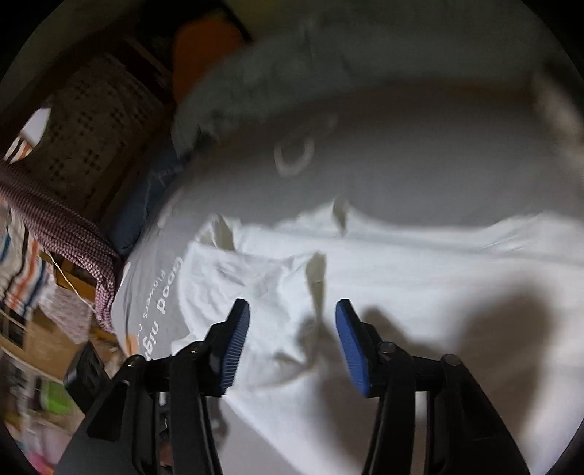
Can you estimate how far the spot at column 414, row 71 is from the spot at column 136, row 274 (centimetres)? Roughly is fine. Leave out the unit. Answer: 71
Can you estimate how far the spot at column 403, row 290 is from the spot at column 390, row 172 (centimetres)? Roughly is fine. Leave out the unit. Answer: 12
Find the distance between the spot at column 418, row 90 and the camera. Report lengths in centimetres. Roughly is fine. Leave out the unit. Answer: 23
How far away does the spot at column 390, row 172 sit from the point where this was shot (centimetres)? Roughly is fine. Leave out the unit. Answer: 20
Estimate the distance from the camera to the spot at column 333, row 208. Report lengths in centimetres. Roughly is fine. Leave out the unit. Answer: 21
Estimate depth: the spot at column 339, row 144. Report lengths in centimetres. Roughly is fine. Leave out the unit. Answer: 27
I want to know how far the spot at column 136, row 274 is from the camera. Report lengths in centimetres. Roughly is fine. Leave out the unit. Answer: 45
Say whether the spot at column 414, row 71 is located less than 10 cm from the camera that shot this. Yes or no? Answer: No.
